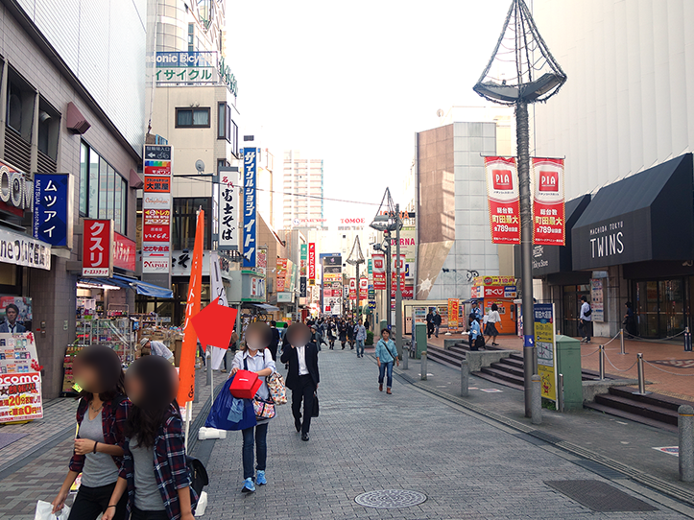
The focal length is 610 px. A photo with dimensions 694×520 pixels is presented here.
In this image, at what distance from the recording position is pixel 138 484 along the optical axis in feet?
11.5

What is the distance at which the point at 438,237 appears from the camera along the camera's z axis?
5181 cm

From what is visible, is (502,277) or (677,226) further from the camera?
(502,277)

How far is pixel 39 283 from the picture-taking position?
1462 cm

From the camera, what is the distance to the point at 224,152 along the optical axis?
1301 inches

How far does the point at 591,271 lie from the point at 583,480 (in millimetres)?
23234

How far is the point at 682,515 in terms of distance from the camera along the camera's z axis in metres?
6.05

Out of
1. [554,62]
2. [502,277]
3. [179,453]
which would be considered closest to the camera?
[179,453]

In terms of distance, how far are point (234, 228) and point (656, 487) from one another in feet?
79.3

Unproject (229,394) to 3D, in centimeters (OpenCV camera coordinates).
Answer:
(-131, 152, 694)

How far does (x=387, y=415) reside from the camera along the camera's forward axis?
493 inches

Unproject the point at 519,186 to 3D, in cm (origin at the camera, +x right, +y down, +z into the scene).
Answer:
(354, -150, 1237)

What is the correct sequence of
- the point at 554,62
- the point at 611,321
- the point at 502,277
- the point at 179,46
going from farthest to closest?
the point at 179,46 → the point at 502,277 → the point at 611,321 → the point at 554,62

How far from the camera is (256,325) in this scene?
7625 mm

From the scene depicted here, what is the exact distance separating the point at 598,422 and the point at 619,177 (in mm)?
16647

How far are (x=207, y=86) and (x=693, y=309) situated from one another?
25976mm

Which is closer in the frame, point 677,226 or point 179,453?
point 179,453

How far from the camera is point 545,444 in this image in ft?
31.2

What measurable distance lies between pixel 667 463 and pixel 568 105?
81.5 feet

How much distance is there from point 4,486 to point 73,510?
167 inches

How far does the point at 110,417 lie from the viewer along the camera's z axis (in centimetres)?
386

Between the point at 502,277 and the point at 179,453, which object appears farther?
the point at 502,277

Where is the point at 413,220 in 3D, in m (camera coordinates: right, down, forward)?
(4.25, -2.55, 38.95)
